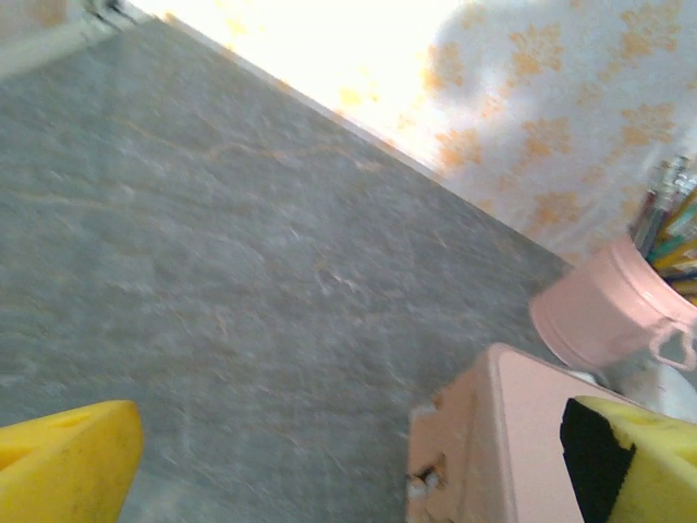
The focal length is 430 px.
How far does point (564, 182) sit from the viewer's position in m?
0.499

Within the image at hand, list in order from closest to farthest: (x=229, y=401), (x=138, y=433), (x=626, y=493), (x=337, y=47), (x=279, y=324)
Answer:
1. (x=626, y=493)
2. (x=138, y=433)
3. (x=229, y=401)
4. (x=279, y=324)
5. (x=337, y=47)

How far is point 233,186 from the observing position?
34.5 cm

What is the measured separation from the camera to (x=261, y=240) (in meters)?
0.323

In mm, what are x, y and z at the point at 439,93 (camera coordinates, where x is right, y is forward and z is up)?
(105, 466, 185)

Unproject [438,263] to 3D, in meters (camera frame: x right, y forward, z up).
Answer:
(0.090, 0.406, -0.001)

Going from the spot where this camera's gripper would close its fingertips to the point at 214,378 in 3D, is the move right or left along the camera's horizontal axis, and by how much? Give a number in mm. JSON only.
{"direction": "left", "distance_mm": 74}

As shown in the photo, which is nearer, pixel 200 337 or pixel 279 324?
pixel 200 337

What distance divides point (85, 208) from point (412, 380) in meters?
0.247

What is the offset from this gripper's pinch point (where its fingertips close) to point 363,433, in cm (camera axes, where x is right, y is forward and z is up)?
(1.1, 16.9, -7.0)

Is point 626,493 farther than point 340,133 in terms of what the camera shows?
No

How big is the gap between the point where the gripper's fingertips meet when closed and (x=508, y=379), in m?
0.156

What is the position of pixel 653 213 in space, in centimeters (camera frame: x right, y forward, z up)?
(24.3, 33.1, 3.9)

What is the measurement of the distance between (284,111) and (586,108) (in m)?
0.316

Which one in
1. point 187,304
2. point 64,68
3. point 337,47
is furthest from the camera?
point 337,47

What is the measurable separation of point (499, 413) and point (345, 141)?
343mm

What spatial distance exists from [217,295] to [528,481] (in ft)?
0.657

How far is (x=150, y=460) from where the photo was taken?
20.3 cm

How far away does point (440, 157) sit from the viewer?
0.512 meters

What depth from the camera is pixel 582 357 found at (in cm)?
38.6

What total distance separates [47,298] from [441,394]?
0.230m

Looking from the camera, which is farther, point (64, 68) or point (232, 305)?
point (64, 68)

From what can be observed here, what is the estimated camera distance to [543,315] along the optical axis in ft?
1.342

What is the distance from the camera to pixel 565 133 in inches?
18.25

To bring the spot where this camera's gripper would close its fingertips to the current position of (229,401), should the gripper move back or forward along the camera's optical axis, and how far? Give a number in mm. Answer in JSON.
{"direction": "forward", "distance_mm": 144}

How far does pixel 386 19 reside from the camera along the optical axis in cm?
43.0

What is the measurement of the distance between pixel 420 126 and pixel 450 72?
0.218 feet
